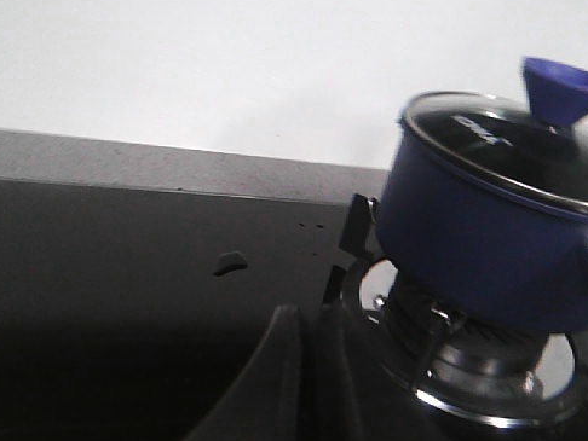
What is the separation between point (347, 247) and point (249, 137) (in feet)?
0.65

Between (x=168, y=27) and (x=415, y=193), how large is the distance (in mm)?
302

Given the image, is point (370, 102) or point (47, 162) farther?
point (370, 102)

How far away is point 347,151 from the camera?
637mm

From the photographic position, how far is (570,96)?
313mm

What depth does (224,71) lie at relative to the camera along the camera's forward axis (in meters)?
0.56

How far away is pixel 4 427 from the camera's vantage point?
0.30 meters

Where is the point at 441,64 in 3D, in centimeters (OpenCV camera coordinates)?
(15.2, -16.2, 60.5)

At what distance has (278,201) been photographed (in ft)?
1.74

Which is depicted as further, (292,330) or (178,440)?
(178,440)

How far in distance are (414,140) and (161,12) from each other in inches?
11.47

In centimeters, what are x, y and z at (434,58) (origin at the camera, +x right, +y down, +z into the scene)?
(14.5, -16.7, 60.1)

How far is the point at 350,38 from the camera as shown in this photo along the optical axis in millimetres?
569

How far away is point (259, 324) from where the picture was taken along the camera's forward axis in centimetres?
39.2

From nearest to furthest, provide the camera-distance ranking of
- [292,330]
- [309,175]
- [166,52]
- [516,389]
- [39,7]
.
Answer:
[292,330] < [516,389] < [39,7] < [166,52] < [309,175]

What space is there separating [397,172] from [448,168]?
5.7 cm

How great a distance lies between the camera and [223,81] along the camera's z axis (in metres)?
0.56

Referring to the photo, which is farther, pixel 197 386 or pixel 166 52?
pixel 166 52

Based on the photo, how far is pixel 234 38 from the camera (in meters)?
0.54

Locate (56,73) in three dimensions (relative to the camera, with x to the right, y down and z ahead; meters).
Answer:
(-0.208, -0.129, 0.525)

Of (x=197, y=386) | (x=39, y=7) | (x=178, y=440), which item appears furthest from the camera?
(x=39, y=7)

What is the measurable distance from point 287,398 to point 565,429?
0.33m

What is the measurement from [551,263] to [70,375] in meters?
0.26
